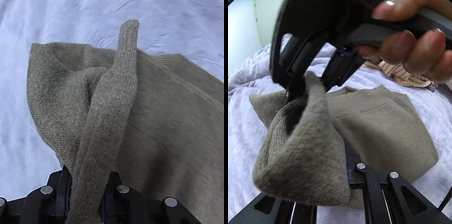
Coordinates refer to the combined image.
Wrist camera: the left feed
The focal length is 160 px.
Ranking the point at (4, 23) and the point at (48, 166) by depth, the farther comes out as the point at (4, 23).
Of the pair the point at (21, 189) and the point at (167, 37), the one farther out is the point at (21, 189).
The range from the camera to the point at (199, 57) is 16.0 cm.
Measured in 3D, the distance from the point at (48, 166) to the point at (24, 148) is 6.9 cm.
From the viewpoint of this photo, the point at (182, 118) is 14.9 cm away.
